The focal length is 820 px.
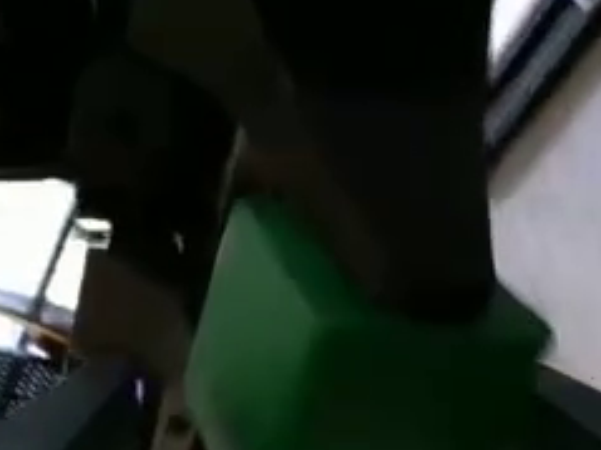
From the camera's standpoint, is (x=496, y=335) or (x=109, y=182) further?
(x=109, y=182)

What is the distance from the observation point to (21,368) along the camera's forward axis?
2338 mm

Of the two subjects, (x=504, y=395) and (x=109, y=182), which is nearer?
(x=504, y=395)

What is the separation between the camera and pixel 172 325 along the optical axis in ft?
0.518

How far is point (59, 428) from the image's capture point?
79mm

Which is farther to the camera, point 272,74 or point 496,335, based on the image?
point 272,74

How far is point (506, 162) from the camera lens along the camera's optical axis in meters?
0.617

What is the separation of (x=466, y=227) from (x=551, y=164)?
0.496 metres

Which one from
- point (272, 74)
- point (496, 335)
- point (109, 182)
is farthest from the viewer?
point (109, 182)

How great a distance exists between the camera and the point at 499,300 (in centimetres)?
9.4

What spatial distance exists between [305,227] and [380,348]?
0.023 m

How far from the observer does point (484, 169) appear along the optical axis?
0.106 metres

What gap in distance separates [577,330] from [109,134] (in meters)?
0.387

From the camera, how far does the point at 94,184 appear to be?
0.174 metres

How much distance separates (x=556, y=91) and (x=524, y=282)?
139mm

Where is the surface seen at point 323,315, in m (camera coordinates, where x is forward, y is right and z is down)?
(0.085, 0.002, 0.009)

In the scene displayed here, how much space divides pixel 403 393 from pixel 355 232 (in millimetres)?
18

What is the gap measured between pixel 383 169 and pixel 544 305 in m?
0.452

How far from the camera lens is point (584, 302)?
0.494 meters

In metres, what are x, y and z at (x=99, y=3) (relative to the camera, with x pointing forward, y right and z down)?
(0.169, -0.042, -0.046)

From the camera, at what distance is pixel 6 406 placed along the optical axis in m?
2.395

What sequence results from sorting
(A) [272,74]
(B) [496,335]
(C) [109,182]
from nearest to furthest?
1. (B) [496,335]
2. (A) [272,74]
3. (C) [109,182]

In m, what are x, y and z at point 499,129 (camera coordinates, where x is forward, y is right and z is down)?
(0.618, 0.143, -0.069)
